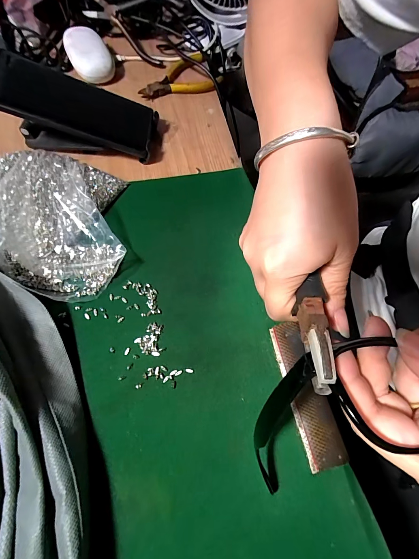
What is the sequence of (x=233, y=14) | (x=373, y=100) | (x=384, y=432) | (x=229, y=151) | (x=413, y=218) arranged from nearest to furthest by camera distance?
(x=384, y=432)
(x=413, y=218)
(x=229, y=151)
(x=233, y=14)
(x=373, y=100)

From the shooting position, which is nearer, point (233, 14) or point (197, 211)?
point (197, 211)

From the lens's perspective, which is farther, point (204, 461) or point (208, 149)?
point (208, 149)

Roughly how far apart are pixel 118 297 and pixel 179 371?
9.3 cm

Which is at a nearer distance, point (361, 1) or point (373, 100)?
point (361, 1)

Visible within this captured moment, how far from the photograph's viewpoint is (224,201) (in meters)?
0.33

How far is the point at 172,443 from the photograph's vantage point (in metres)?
0.23

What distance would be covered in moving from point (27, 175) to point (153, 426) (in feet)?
0.90

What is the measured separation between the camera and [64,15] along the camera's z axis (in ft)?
1.43

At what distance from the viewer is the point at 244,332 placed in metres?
0.27

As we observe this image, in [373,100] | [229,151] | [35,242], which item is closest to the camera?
[35,242]

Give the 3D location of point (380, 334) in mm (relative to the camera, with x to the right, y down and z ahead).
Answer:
(90, 29, 146)

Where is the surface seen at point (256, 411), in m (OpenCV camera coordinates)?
(0.040, 0.114, 0.241)

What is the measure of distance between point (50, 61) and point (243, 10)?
1.057 ft

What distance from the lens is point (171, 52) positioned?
429 millimetres

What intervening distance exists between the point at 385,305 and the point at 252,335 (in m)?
0.15

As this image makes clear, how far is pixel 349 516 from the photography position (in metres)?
0.21

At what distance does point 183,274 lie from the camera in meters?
0.29

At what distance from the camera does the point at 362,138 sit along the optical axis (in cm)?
95.9

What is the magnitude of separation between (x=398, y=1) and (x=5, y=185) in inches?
13.78

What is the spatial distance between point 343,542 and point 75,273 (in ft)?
1.03

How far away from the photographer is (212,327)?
0.879ft

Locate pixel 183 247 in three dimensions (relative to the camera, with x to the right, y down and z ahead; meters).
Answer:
(-0.028, -0.034, 0.301)
